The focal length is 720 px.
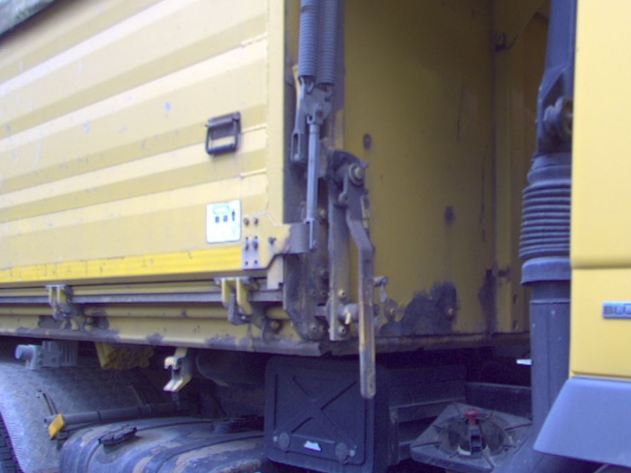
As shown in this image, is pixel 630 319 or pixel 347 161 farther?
pixel 630 319

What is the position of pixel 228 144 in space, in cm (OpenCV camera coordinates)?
(-23, -25, 208)

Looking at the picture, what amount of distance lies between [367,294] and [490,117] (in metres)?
0.82

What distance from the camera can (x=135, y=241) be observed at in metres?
2.18

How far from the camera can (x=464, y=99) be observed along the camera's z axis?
6.97 feet

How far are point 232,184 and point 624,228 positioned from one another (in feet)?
5.15

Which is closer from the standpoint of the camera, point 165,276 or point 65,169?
point 165,276

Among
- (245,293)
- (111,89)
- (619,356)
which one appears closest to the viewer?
(245,293)

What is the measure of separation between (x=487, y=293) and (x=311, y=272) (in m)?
0.70

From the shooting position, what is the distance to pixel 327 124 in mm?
1905

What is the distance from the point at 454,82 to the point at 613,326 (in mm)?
1244

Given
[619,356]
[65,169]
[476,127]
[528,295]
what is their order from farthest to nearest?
1. [619,356]
2. [476,127]
3. [65,169]
4. [528,295]

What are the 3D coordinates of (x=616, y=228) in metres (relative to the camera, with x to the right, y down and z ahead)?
(1.14, -0.03, 2.62)

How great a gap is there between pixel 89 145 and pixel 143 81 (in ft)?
0.87

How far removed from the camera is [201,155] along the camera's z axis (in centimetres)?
211

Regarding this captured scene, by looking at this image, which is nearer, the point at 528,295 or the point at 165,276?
the point at 528,295

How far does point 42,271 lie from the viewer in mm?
2601

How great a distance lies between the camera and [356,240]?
186 centimetres

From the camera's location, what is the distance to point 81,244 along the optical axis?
7.09ft

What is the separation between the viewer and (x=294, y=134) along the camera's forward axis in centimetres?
164

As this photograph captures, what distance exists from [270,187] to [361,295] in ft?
1.03

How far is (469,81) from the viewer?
213 centimetres

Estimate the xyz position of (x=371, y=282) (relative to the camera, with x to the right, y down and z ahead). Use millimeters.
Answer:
(122, 96, 1554)
